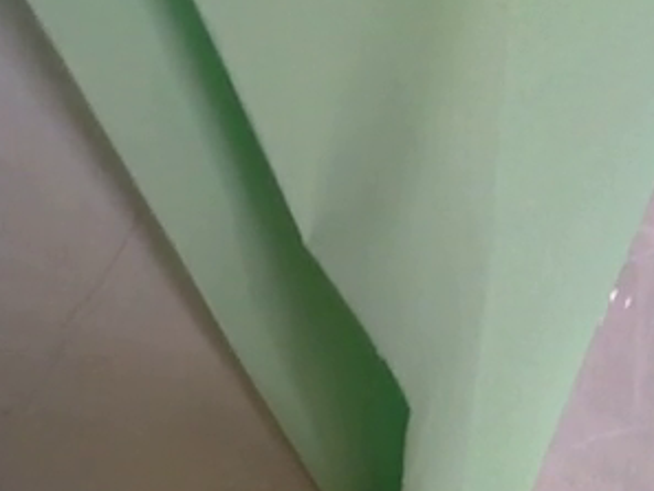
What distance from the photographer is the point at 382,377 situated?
8.6 cm

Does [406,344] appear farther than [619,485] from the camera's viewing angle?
No

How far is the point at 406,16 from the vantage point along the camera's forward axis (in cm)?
7.5

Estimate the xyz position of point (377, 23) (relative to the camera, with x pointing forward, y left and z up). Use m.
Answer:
(0.074, -0.004, 0.019)

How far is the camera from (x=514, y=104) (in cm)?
8.5

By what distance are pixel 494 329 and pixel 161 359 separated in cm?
3.8

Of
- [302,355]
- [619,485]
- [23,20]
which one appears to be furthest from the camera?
[619,485]

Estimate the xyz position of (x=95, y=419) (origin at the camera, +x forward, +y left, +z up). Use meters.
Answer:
(0.071, 0.018, -0.014)

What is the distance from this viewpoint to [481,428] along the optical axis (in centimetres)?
9.7

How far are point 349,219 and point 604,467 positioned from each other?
5.7 cm

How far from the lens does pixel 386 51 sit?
0.075 meters

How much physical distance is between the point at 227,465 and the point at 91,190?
29 mm

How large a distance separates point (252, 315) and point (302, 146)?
0.015 metres

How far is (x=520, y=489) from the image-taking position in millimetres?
103

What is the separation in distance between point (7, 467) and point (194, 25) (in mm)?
37

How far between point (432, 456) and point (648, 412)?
0.121 feet

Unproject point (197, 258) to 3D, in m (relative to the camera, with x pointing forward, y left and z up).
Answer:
(0.071, 0.010, -0.001)

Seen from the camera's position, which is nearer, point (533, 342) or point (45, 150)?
point (45, 150)

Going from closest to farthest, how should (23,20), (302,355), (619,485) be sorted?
1. (23,20)
2. (302,355)
3. (619,485)

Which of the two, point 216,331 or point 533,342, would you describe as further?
point 533,342

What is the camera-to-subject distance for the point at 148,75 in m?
0.064

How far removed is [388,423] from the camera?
0.290 feet

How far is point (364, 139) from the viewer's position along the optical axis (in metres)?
0.077
